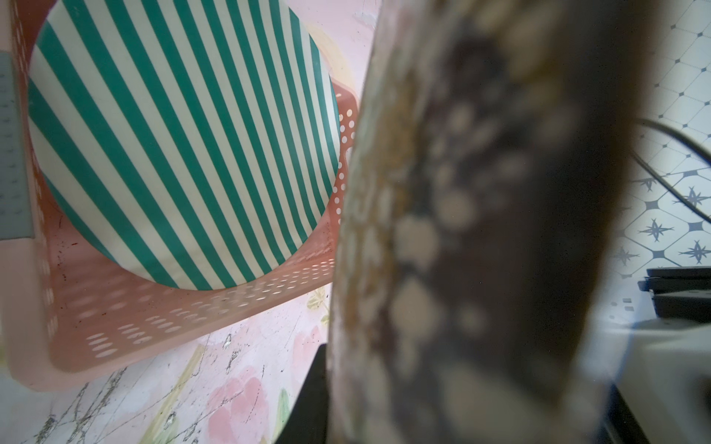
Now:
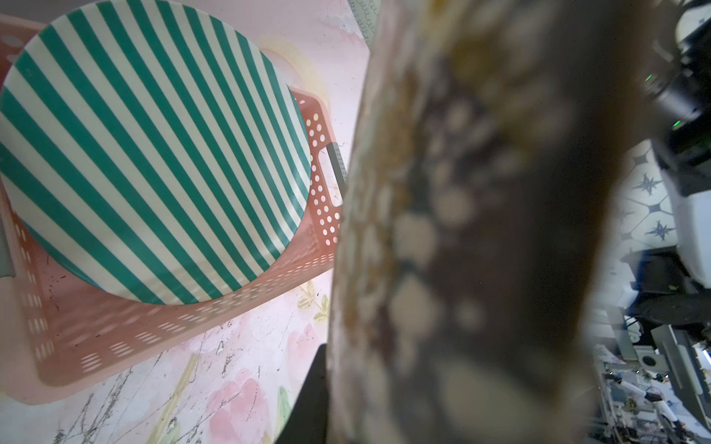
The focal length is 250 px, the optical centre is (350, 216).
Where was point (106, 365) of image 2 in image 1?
[122, 353]
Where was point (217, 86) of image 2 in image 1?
[263, 64]
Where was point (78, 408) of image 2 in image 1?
[73, 392]
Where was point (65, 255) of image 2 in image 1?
[84, 220]
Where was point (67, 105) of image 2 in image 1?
[110, 55]
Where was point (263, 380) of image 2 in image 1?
[266, 380]
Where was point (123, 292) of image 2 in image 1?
[138, 269]
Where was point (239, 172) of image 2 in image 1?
[270, 157]
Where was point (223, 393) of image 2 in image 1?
[225, 391]
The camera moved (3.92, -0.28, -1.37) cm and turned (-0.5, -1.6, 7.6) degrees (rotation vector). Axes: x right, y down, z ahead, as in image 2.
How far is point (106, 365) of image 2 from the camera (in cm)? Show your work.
Match in image 1: (122, 353)
Lens distortion: small, but non-square pixels can throw off triangulation
Estimated depth: about 14.5 cm
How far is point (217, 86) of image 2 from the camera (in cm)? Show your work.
Match in image 1: (263, 64)
Lens distortion: small, but non-square pixels can throw off triangulation
Estimated depth: about 24.3 cm
